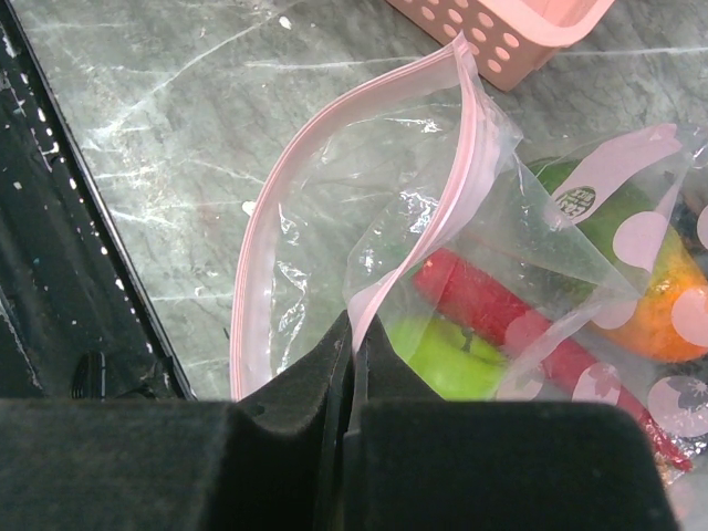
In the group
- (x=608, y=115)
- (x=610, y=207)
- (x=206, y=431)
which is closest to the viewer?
(x=206, y=431)

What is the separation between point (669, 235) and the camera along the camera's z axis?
0.186 m

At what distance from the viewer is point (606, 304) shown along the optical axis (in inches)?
7.45

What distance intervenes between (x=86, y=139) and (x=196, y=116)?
62 mm

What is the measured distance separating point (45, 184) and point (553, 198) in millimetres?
264

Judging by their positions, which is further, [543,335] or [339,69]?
[339,69]

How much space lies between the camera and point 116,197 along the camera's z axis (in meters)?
0.271

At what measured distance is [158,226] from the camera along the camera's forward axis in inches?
10.65

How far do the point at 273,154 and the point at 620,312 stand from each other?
0.627ft

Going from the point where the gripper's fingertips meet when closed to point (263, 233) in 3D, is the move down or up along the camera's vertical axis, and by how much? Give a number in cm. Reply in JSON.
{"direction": "up", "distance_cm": 3.0}

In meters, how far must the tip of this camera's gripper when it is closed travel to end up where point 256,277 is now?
0.052

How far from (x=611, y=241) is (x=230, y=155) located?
198 mm

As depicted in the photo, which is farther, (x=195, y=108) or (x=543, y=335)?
(x=195, y=108)

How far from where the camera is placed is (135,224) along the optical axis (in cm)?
27.1

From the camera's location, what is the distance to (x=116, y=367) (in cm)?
26.7

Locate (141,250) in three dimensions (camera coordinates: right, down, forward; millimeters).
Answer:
(-118, -8, 271)

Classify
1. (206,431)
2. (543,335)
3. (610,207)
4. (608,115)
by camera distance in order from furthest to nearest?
(608,115)
(543,335)
(610,207)
(206,431)

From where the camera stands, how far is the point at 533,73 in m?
0.269

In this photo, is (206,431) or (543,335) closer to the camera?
(206,431)

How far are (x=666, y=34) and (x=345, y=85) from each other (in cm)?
18.9

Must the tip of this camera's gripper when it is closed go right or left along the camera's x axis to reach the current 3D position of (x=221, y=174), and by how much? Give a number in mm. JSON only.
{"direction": "left", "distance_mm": 75}

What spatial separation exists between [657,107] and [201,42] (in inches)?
10.36

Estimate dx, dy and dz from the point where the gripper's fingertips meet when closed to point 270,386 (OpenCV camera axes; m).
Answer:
(-0.017, 0.004, -0.061)

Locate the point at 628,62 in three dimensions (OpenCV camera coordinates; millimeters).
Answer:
(159, -118, 267)

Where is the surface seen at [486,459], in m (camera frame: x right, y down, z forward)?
(0.009, 0.013, 0.031)

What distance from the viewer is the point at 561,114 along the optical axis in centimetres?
26.8

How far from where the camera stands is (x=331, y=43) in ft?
0.888
